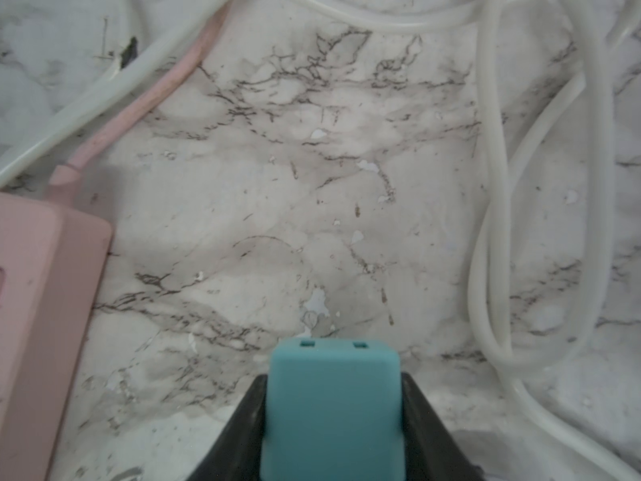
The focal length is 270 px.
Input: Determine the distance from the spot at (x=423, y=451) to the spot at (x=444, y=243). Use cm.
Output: 8.2
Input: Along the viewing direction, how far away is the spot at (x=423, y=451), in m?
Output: 0.068
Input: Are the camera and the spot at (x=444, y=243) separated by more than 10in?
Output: no
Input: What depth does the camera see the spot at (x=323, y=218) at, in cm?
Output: 13.1
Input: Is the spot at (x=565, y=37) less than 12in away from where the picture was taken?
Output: yes
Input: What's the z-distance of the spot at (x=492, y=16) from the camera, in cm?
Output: 13.8
